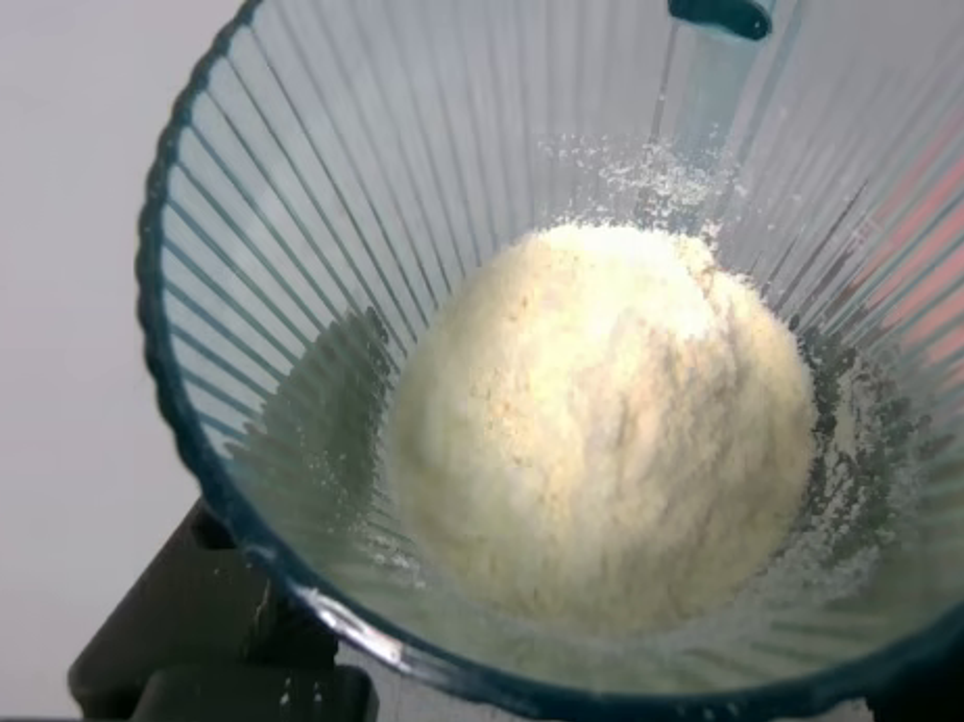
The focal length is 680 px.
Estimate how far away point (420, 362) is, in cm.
13.8
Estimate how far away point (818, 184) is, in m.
0.124
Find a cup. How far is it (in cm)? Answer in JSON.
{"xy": [639, 357], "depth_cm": 12.8}
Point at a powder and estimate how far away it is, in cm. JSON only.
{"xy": [595, 426], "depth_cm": 12.4}
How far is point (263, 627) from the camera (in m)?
0.078
